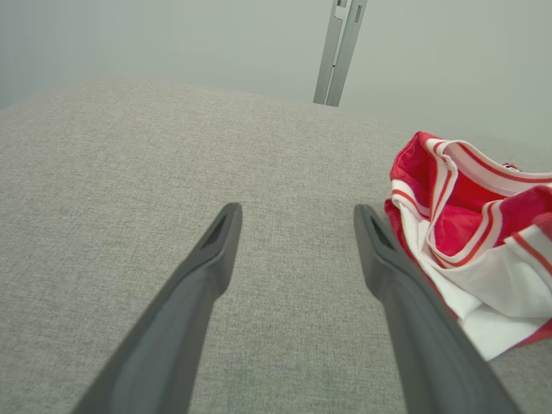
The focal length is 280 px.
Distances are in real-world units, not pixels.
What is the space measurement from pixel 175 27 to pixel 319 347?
0.78 m

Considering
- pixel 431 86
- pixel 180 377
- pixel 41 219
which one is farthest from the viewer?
pixel 431 86

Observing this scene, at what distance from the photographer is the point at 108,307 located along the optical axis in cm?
17.3

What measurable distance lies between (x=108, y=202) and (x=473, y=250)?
0.27 m

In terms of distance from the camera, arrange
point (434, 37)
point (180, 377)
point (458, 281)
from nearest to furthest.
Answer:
point (180, 377)
point (458, 281)
point (434, 37)

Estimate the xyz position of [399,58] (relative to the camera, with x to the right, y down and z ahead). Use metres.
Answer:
(0.323, -0.388, 0.695)

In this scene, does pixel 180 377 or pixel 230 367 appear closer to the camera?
pixel 180 377

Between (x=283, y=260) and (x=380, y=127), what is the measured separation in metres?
0.29

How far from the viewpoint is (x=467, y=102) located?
75.6cm

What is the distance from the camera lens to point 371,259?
0.08 meters

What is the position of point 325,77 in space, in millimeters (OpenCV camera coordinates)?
(133, -352, 737)

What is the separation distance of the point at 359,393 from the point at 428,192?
14.0 centimetres

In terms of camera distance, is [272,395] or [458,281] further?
[458,281]

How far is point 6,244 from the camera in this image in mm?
192

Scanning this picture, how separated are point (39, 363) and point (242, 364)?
0.11 meters

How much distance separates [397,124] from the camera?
42.3 cm

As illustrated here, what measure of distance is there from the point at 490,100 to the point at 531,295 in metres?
0.83

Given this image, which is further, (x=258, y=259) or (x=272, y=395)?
(x=258, y=259)

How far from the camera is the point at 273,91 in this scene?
766 mm

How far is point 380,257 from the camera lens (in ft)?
0.25

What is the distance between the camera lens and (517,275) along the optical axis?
15.7 centimetres

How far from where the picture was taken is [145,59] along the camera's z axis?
72.8cm

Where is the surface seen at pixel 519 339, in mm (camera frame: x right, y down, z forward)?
(163, 89, 176)
